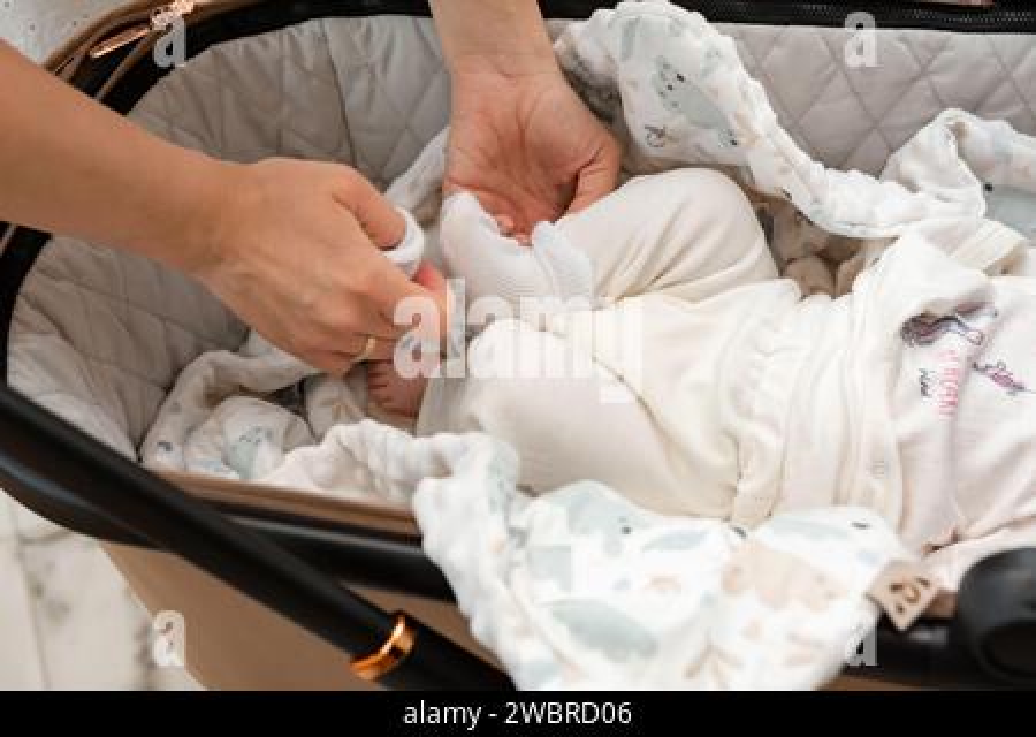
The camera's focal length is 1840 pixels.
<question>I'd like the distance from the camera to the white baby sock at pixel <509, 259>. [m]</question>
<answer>0.957 m.</answer>
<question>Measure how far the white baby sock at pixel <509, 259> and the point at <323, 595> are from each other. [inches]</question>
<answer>11.9 in.</answer>
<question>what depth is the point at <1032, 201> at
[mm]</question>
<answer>1039 mm.</answer>
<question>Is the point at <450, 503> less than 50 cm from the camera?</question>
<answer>No.</answer>
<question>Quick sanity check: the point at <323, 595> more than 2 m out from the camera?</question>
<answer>No.</answer>
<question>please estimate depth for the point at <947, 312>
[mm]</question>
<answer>916 mm.</answer>
